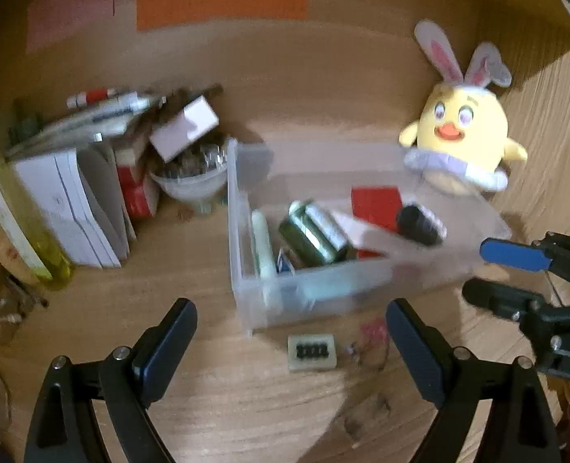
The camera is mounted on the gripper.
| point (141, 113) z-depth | 17.8 centimeters |
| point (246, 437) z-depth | 12.9 centimeters |
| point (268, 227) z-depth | 27.1 centimeters |
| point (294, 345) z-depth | 16.7 centimeters |
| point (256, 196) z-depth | 28.8 centimeters |
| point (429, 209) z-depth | 30.4 centimeters |
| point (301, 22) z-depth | 23.3 centimeters |
